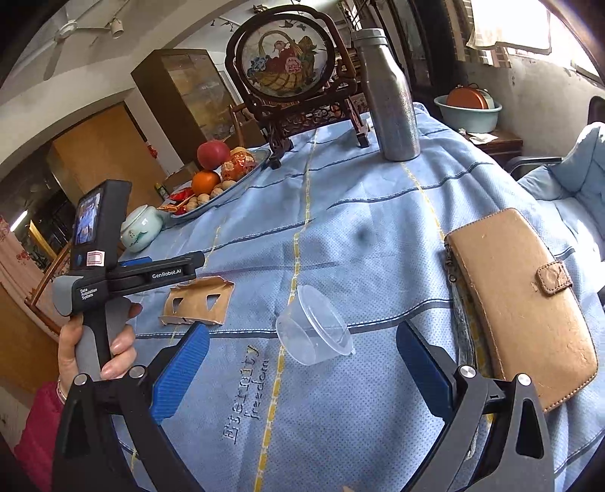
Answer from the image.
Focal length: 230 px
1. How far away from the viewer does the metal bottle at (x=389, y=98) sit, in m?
0.263 m.
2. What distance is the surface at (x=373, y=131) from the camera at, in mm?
463 mm.
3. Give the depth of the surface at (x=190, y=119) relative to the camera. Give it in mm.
1867 mm.
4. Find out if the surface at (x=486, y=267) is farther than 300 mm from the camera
No.
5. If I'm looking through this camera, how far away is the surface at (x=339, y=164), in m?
0.392 m.
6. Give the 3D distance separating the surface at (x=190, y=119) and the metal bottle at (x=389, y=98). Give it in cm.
237.6 cm.
